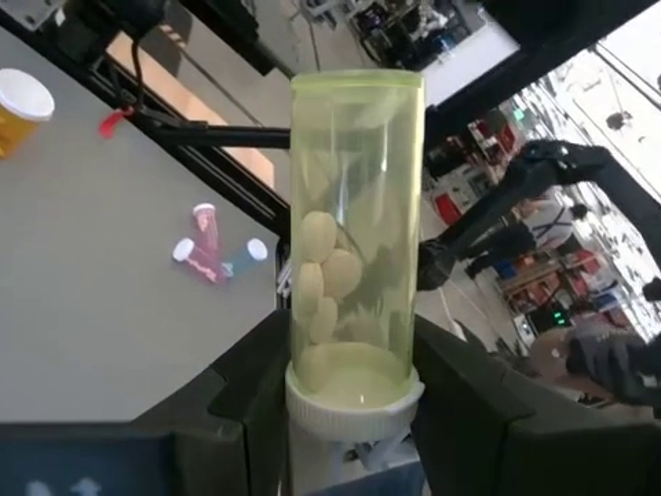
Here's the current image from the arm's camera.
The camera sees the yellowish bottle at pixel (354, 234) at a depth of 7.7 centimeters.
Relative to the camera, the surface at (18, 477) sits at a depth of 3.5 centimeters.
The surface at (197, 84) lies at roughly 254.9 centimeters from the camera.
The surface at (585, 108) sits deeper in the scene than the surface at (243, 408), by 466.6 centimeters.
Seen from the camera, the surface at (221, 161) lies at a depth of 63.0 centimeters.
